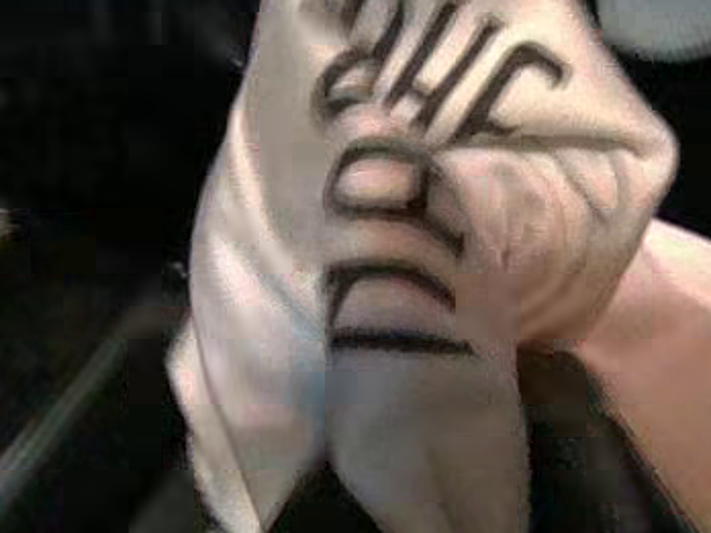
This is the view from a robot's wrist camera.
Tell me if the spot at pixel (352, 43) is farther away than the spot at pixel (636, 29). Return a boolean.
False
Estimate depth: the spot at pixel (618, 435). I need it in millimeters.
68 millimeters.
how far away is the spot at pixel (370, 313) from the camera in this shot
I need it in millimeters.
66 millimeters.
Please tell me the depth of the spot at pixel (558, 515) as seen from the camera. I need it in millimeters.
62 millimeters.
